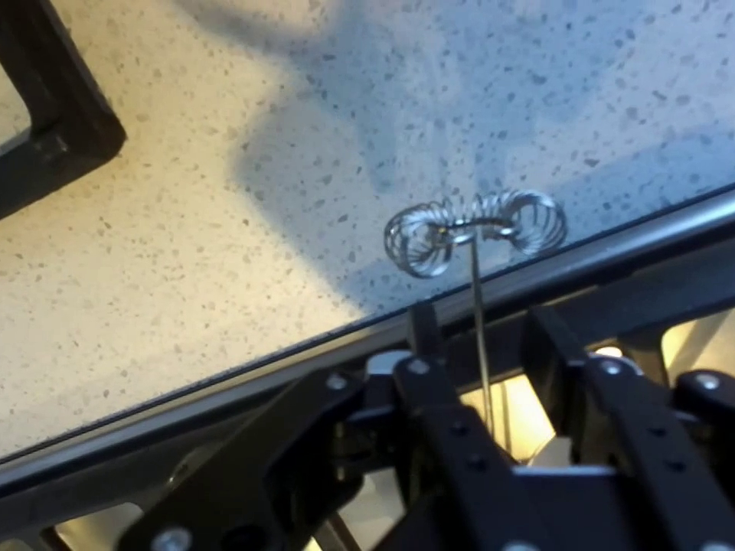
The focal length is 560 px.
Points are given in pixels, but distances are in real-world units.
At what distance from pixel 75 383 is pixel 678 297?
262 millimetres

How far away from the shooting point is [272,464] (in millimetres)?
94

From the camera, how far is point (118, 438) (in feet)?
0.851

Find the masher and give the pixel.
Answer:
[472,230]

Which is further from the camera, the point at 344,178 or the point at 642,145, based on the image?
the point at 344,178

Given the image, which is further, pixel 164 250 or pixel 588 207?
pixel 164 250

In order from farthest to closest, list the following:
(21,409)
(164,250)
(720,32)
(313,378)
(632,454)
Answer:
(21,409), (164,250), (720,32), (313,378), (632,454)

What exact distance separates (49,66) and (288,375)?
14.3 cm

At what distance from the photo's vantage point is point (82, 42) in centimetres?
21.4

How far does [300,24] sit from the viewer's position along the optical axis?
19.7 centimetres

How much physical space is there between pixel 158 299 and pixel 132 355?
3.4 centimetres

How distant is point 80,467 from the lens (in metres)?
0.259

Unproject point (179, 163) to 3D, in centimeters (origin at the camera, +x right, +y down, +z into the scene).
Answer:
(-7.4, -4.4, 22.4)

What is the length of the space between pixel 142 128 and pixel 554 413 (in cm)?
18.3

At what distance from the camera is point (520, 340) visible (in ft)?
0.604

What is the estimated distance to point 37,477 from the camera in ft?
0.894

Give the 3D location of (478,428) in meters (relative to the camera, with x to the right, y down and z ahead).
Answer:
(0.019, 0.027, 0.097)

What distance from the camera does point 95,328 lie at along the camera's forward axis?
260mm
